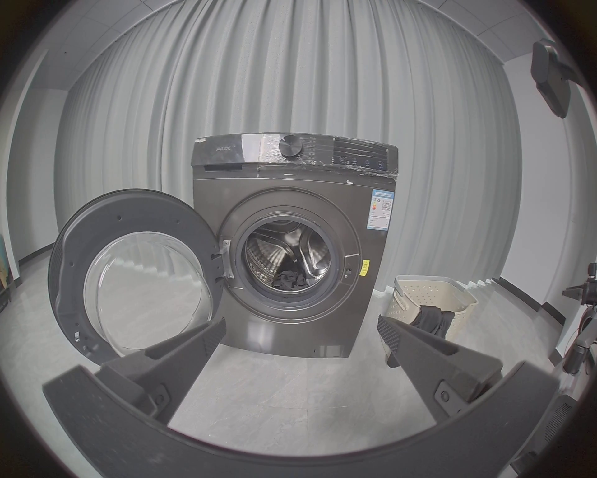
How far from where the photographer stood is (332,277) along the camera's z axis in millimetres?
493

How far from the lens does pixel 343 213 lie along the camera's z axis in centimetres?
42.8

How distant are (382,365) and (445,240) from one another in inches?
40.75

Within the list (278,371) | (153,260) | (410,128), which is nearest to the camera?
(153,260)

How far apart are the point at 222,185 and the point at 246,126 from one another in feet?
2.159

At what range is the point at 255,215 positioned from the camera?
1.485ft

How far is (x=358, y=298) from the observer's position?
505 mm

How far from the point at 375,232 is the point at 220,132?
3.395ft

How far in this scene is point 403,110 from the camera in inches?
29.51

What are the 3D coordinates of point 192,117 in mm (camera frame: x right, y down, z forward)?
(-683, -774, 771)

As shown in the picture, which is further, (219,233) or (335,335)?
(335,335)

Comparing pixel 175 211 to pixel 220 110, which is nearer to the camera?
pixel 175 211

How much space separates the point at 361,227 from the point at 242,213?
1.129 ft

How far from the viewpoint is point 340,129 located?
80.7 centimetres

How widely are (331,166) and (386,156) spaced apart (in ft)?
0.518

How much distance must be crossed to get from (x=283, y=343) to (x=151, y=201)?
650 mm

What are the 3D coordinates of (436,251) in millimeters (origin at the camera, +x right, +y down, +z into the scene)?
(1071, 109, 1013)

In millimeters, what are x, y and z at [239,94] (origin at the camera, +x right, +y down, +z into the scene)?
(-355, -871, 750)

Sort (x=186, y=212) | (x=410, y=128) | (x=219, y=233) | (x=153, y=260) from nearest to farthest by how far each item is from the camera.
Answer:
(x=153, y=260)
(x=186, y=212)
(x=219, y=233)
(x=410, y=128)

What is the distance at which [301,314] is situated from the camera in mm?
539

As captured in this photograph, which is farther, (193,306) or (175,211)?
(193,306)

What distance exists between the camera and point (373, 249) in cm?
45.3

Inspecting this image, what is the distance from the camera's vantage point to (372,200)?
0.410 metres
